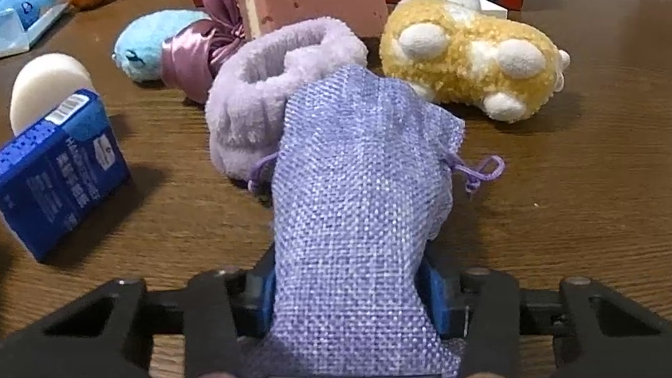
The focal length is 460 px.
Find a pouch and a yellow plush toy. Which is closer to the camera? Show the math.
Pouch: at (359, 191), depth ≈ 12.2 cm
Yellow plush toy: at (470, 62), depth ≈ 23.4 cm
Compare the depths: 12.2 < 23.4
Answer: pouch
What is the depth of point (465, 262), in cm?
18.0
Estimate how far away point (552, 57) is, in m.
0.222
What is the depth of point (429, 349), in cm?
9.5
